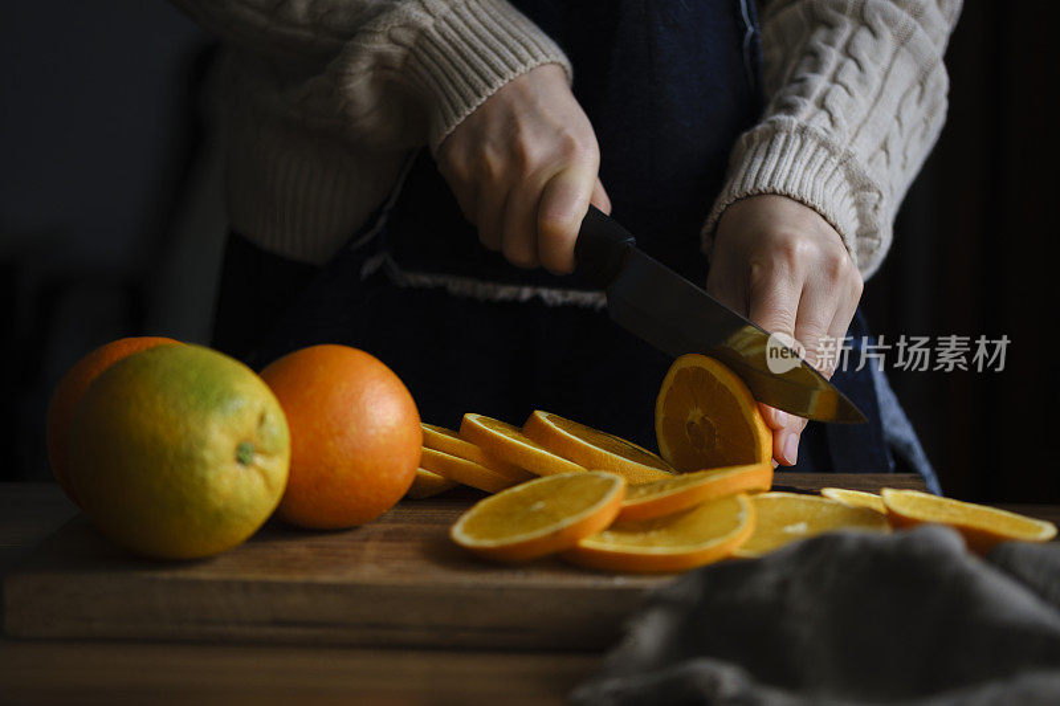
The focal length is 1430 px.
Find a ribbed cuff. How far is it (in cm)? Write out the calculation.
Location: (807, 184)
Edges: (733, 150), (889, 225)
Size in the image = sqrt((889 - 733)^2 + (225 - 150)^2) = 173 px
True size: about 9.6 cm
Depth = focal length * true size / size in the image = 1430 * 9.6 / 173 = 79.4 cm
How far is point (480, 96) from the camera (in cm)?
76.2
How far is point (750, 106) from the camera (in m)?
0.883
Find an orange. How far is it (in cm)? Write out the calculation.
Location: (178, 452)
Edges: (69, 449), (289, 452)
Size in the image = sqrt((289 - 69)^2 + (452 - 449)^2) = 220 px
True size: about 8.7 cm
Depth = focal length * true size / size in the image = 1430 * 8.7 / 220 = 56.5 cm
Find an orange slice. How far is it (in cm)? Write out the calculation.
Location: (669, 539)
Edges: (565, 558), (754, 521)
Size in the image = sqrt((754 - 565)^2 + (558 - 521)^2) = 193 px
True size: about 7.9 cm
Depth = focal length * true size / size in the image = 1430 * 7.9 / 193 = 58.5 cm
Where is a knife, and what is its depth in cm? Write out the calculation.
Location: (698, 323)
Edges: (577, 241), (860, 421)
Size in the image = sqrt((860 - 577)^2 + (421 - 241)^2) = 335 px
True size: about 16.9 cm
Depth = focal length * true size / size in the image = 1430 * 16.9 / 335 = 72.1 cm
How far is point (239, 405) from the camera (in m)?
0.570
